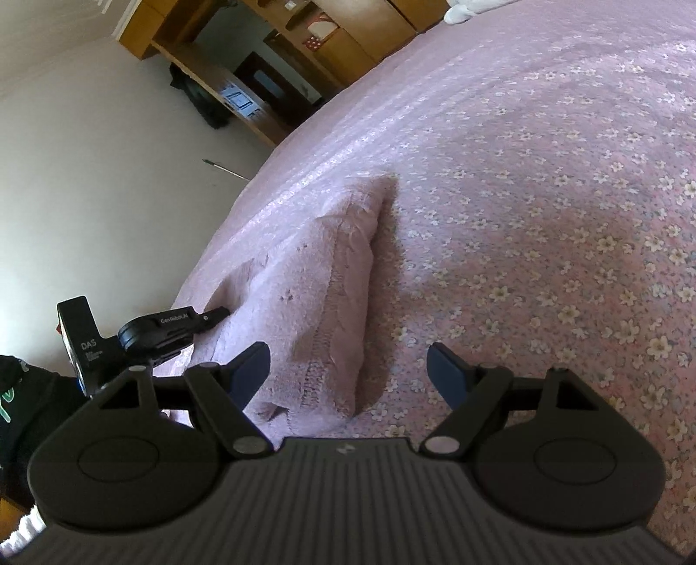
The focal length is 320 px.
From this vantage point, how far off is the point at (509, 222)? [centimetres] 19.6 cm
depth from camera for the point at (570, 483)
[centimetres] 3.8 cm
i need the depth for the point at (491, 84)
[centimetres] 32.9 cm
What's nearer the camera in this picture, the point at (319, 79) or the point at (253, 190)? the point at (253, 190)
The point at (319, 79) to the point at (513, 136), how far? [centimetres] 320.6 cm
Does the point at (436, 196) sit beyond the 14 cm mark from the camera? yes
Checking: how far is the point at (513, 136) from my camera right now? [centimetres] 24.3 cm
